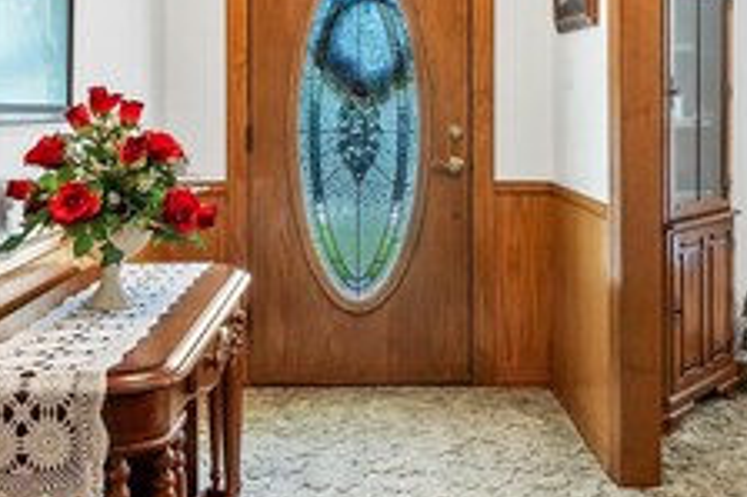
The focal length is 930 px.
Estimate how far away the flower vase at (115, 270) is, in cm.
207.8
